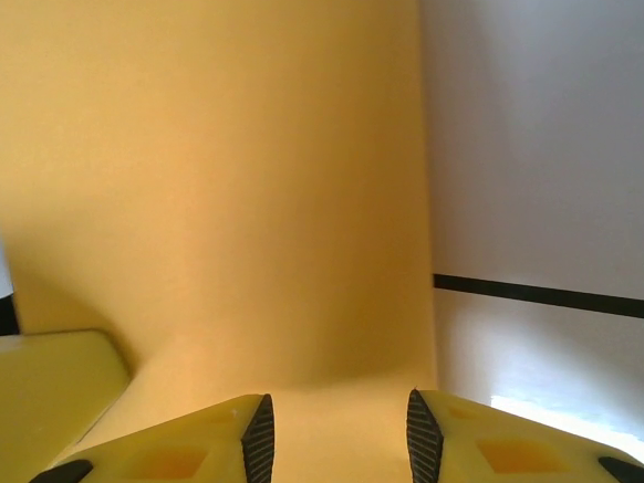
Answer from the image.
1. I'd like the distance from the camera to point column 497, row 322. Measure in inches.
roughly 4.4 inches
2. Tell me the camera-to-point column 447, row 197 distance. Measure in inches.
roughly 4.5 inches
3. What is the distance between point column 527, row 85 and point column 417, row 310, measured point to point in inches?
roughly 2.4 inches
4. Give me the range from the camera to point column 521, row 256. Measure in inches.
roughly 4.1 inches
